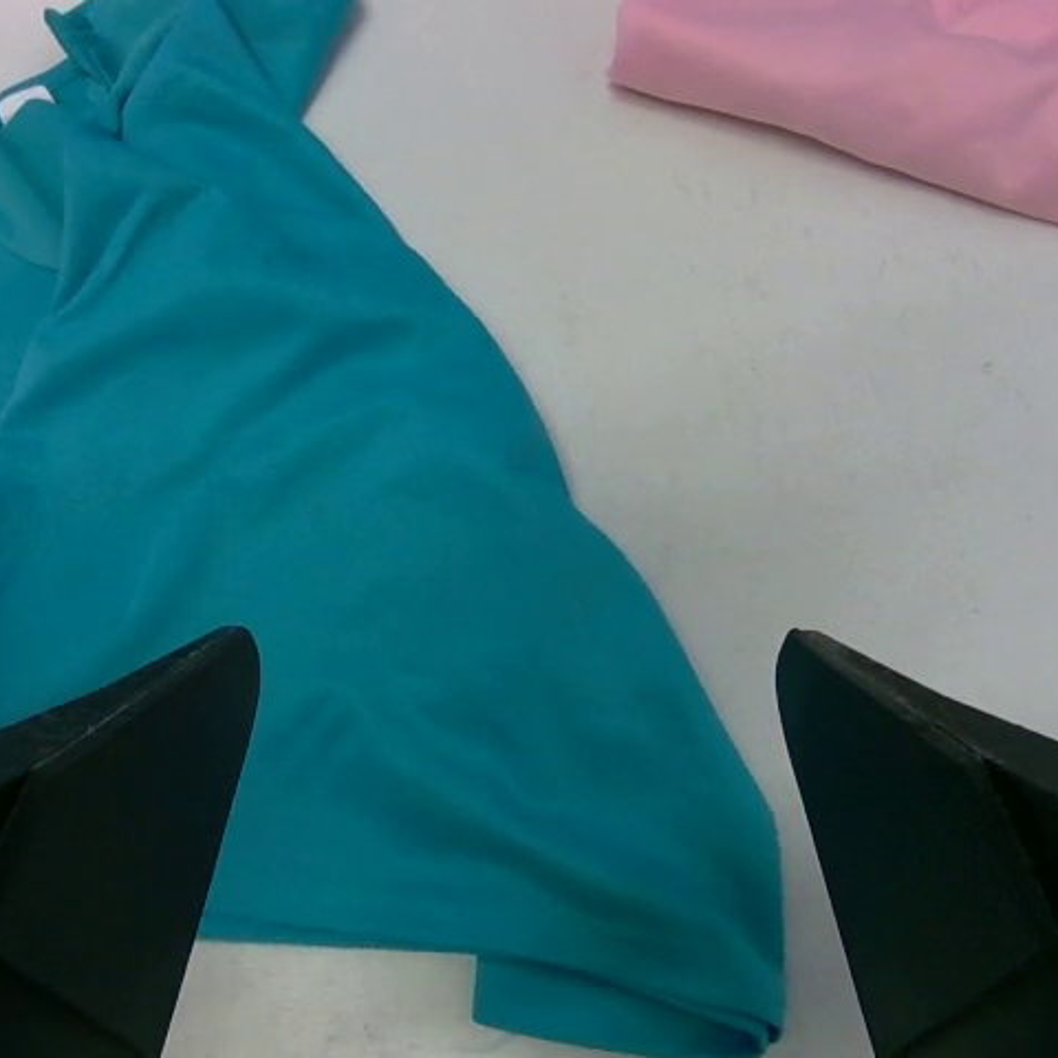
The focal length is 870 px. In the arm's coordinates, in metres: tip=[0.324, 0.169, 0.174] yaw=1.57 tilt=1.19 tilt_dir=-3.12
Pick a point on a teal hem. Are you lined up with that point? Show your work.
Teal hem: pixel (633, 1003)
Going straight down, the gripper lands at: (528, 730)
Offset right in the picture ≈ 0.035 m
Offset up in the picture ≈ -0.089 m
Picture right, in the arm's axes = (cos(yaw), sin(yaw)) = (cos(1.57), sin(1.57)) = (0.001, 1.000)
Picture up, in the arm's axes = (-sin(yaw), cos(yaw)) = (-1.000, 0.001)
Move = offset right × picture right + offset up × picture up = 0.035 × (0.001, 1.000) + (-0.089) × (-1.000, 0.001) = (0.089, 0.035) m
Target = tip + move = (0.324, 0.169) + (0.089, 0.035) = (0.413, 0.204) m
Distance to move = √(0.089² + 0.035²) = 0.096 m
Lined up (within 0.02 m)? 0.096 ≥ 0.02, so no
